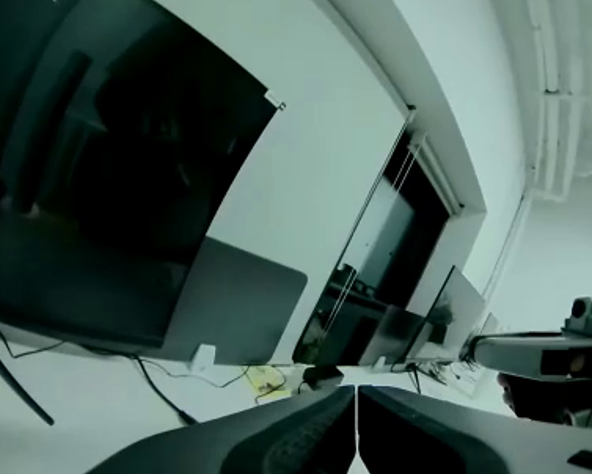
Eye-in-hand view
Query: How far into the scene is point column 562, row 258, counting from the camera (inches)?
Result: 59.9
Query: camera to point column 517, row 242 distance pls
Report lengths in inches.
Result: 74.4
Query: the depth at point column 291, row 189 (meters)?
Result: 0.713
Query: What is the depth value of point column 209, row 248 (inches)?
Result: 16.0
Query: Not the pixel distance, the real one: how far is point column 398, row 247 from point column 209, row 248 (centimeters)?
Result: 113.4
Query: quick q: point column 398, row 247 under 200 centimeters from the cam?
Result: Yes
